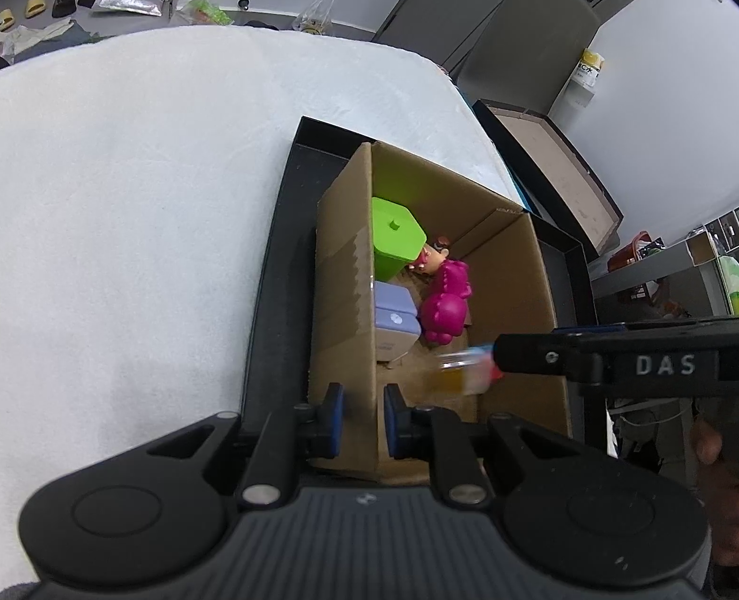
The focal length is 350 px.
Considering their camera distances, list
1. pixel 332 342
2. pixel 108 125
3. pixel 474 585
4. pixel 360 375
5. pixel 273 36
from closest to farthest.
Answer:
1. pixel 474 585
2. pixel 360 375
3. pixel 332 342
4. pixel 108 125
5. pixel 273 36

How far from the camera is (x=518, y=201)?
46.0 centimetres

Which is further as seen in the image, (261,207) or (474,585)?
(261,207)

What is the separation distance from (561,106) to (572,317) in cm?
72.8

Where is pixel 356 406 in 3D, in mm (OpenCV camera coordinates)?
(-6, 49, 157)

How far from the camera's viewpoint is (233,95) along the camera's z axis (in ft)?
0.985

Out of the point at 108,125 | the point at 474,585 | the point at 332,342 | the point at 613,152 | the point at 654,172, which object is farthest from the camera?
the point at 613,152

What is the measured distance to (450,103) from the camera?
0.480 meters

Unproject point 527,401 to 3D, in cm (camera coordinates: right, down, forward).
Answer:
(11.7, 7.4, 23.5)

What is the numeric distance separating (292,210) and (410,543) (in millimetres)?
277

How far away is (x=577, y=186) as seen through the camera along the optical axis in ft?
2.320

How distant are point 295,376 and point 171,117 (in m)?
0.262

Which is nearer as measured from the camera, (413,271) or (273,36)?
(413,271)

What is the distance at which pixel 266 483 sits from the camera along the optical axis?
60 millimetres

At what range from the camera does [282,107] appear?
1.065 ft

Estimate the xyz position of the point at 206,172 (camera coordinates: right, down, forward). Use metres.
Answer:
(-0.136, -0.108, 0.260)

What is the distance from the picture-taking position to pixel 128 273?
0.665 feet

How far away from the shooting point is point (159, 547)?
3.8cm

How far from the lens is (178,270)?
0.223 m

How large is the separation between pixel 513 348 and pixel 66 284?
279mm

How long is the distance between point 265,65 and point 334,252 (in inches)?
11.65

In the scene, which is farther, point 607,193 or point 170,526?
point 607,193

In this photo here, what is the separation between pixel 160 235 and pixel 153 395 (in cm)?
11.5
